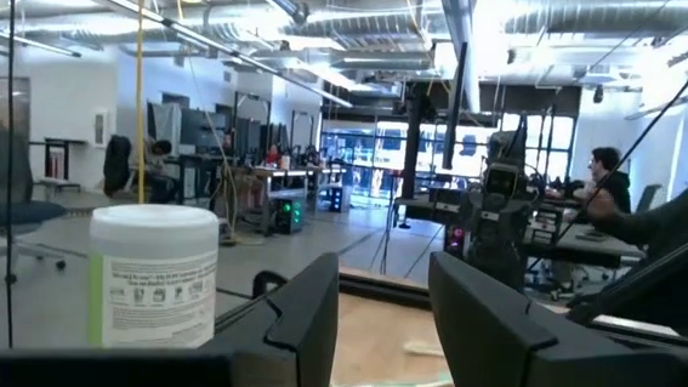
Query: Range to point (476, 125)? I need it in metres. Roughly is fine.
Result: Approx. 4.67 m.
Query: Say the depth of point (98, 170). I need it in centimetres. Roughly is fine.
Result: Approx. 496 cm.
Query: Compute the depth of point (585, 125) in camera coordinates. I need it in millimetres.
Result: Approx. 4763 mm.
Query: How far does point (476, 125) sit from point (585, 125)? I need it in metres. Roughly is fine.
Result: Approx. 1.38 m.
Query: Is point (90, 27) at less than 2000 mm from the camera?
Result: No.
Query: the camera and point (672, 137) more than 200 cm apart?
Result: Yes.
